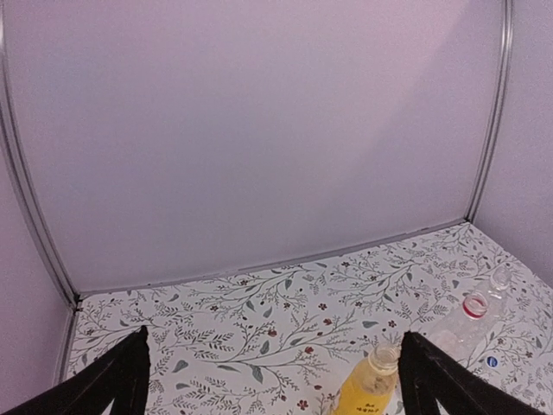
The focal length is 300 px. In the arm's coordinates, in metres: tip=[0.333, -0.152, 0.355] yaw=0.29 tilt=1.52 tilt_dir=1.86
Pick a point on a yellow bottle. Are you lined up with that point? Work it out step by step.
Yellow bottle: at (367, 389)
Spot straight below the gripper: below the picture
Gap right in the picture ≈ 0.095 m
Gap up in the picture ≈ 0.064 m
Picture right, in the arm's axes = (cos(yaw), sin(yaw)) = (cos(0.29), sin(0.29)) = (0.958, 0.286)
Picture up, in the arm's axes = (-sin(yaw), cos(yaw)) = (-0.286, 0.958)
Move = gap right · picture right + gap up · picture up = 0.095 · (0.958, 0.286) + 0.064 · (-0.286, 0.958) = (0.073, 0.088) m
Goal = tip + move = (0.333, -0.152) + (0.073, 0.088) = (0.406, -0.064) m
Distance to move = √(0.073² + 0.088²) = 0.114 m
Lined up (within 0.02 m)? 0.114 ≥ 0.02, so no
